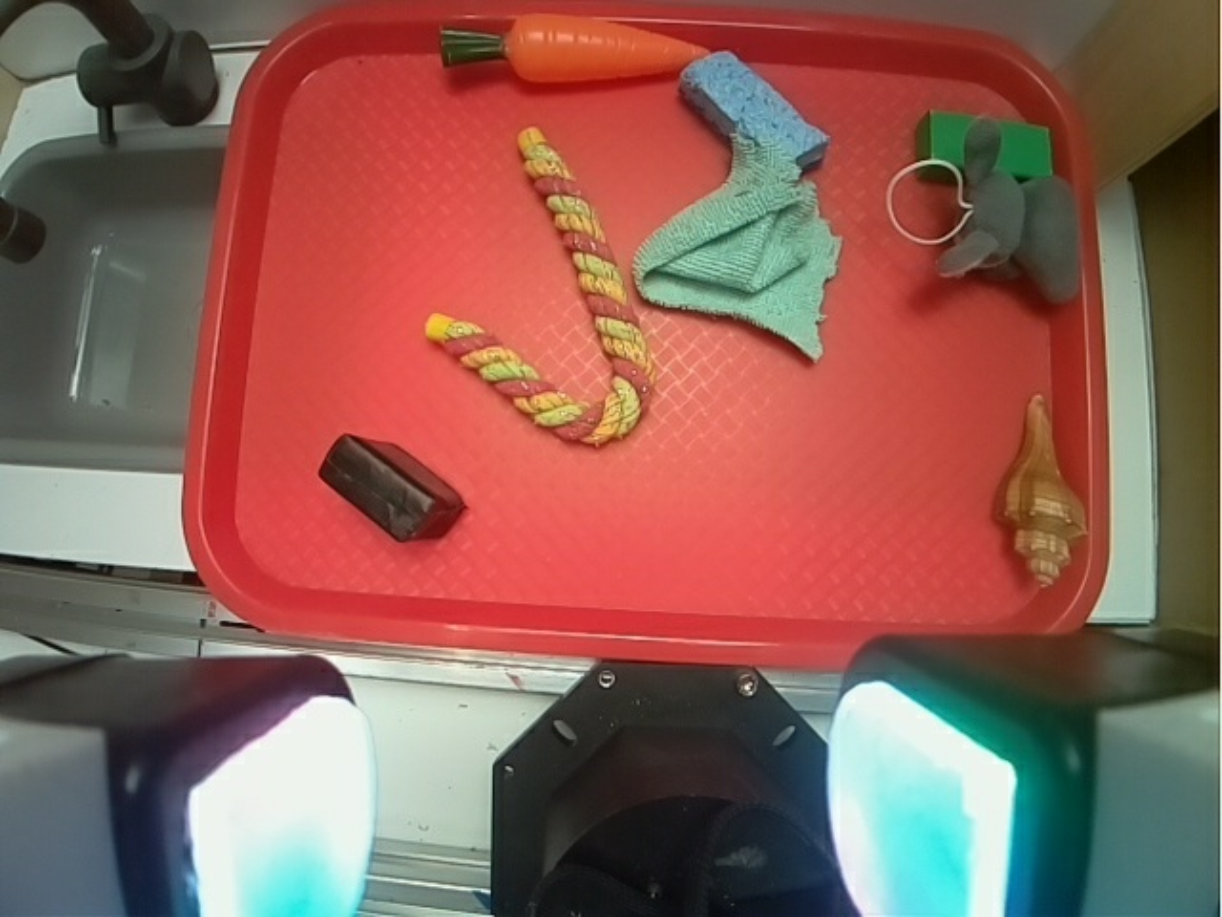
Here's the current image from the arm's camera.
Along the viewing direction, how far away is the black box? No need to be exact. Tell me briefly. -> Close to 281 mm.
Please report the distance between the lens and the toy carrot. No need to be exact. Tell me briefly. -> 316 mm or so.
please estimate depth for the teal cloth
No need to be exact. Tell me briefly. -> Maybe 309 mm.
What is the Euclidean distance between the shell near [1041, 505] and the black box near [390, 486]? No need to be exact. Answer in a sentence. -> That's roughly 298 mm.
